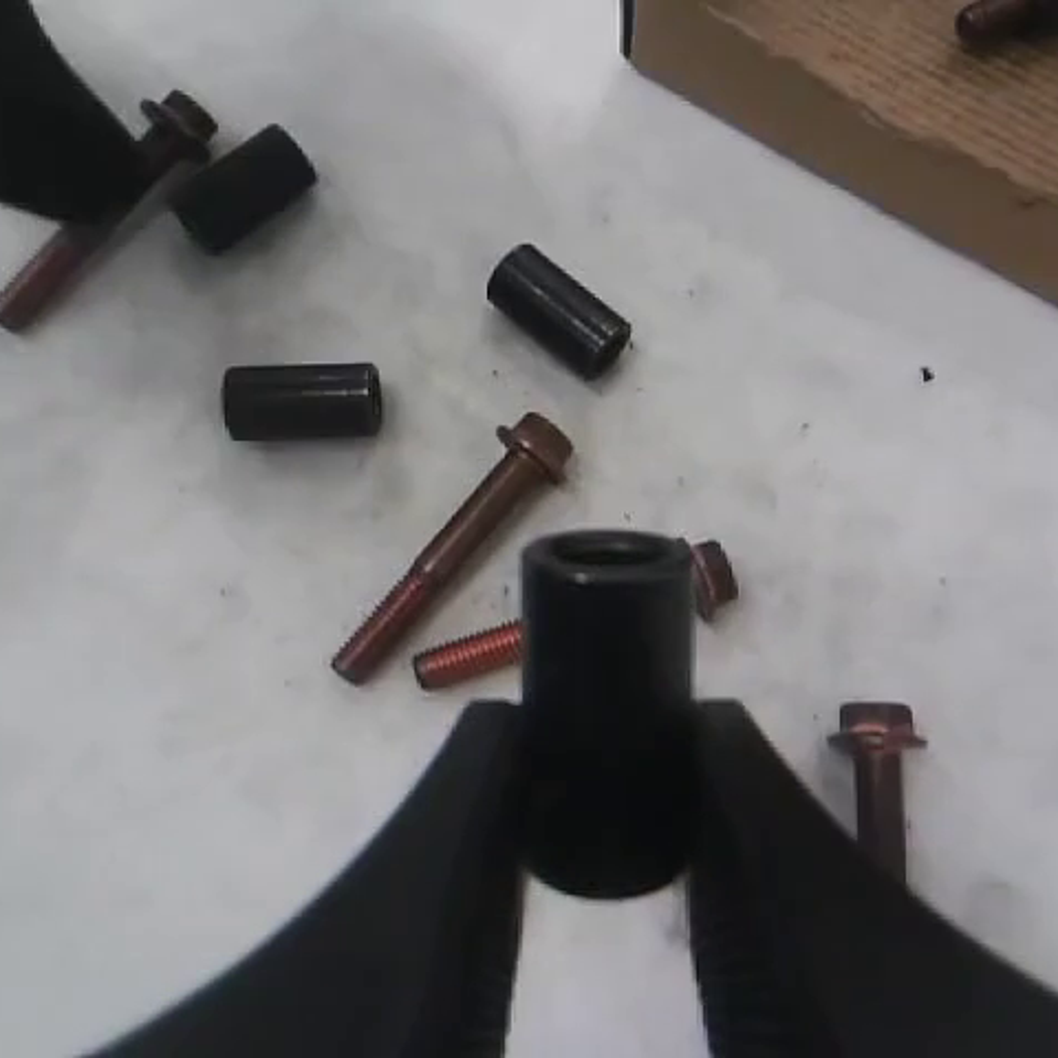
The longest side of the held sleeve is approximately 4cm.
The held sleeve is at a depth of 10cm.
